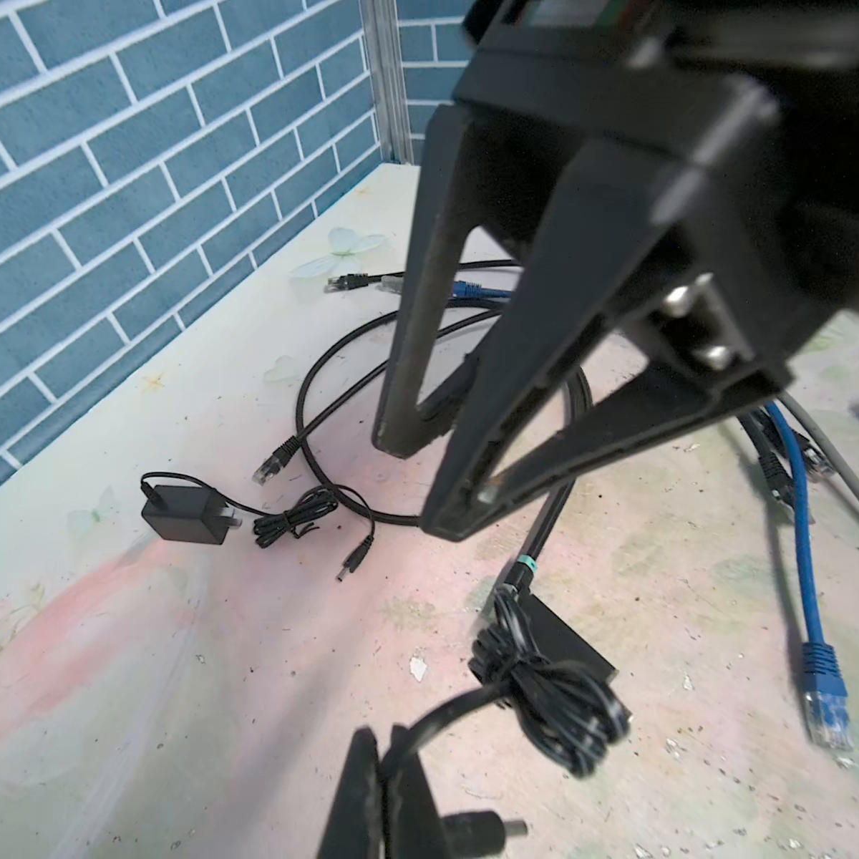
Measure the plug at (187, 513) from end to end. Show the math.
Physical span ~ 6.5 cm
Edges: (142, 509), (237, 519)
Span in pixels = sqrt((237 - 142)**2 + (519 - 509)**2) = 96 px
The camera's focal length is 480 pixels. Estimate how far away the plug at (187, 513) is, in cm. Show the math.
Depth = focal length * physical span / span in pixels = 480 * 6.5 / 96 = 32.5 cm
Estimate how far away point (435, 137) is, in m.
0.110
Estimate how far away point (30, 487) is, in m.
0.429
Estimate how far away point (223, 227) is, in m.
0.559
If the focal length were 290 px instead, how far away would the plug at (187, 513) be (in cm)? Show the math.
Depth = focal length * physical span / span in pixels = 290 * 6.5 / 96 = 19.6 cm
